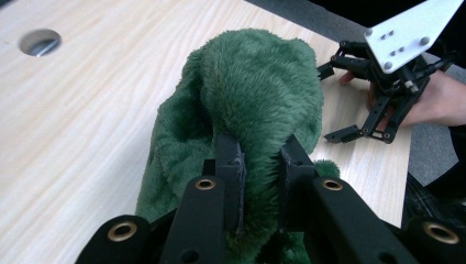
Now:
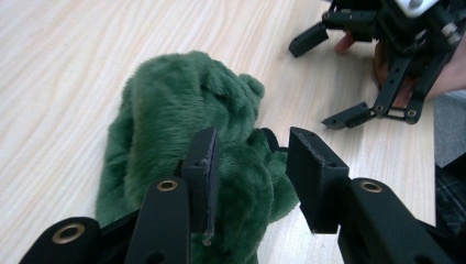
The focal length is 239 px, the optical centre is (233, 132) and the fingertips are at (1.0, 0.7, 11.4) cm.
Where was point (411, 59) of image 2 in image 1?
[390, 98]
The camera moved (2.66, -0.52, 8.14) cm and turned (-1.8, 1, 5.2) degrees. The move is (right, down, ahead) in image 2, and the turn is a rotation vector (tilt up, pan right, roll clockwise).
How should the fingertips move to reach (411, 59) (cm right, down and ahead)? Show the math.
Same point in image 1: (390, 98)
Lens distortion: small
Corrected for the turn = (390, 98) rotated by (1.8, -1, -5.2) degrees = (381, 77)
Parallax in x = 381 - 411 = -30 px
Pixels from centre = 381 - 233 = 148 px
Depth = (focal length * move right - pixels from centre * move ahead) / parallax = (239 * 2.66 - 148 * 8.14) / (-30) = (635.74 - 1204.72) / (-30) = -568.98 / (-30) = 19.0 cm
Right of the camera: about 14.4 cm
Down from the camera: about -5.8 cm
From the fingertips = (right, down, depth) - fingertips = (14.4, -5.8, 19.0) - (1.0, 0.7, 11.4) = (13.4, -6.5, 7.6) cm
If I closed now, would that point be between the fingertips? no
